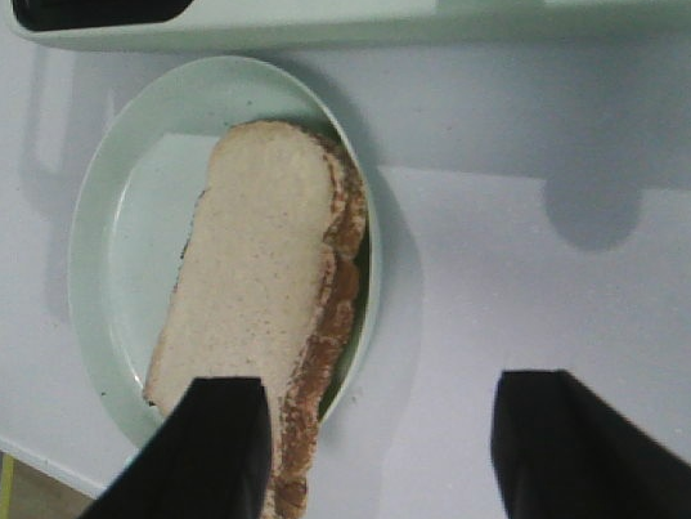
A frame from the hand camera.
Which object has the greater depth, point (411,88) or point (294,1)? My answer is point (411,88).
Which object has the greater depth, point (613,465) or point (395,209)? My answer is point (395,209).
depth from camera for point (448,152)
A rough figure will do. Estimated at 244 millimetres.
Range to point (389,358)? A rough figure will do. Approximately 253 millimetres.
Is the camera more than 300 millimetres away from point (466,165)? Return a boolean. false
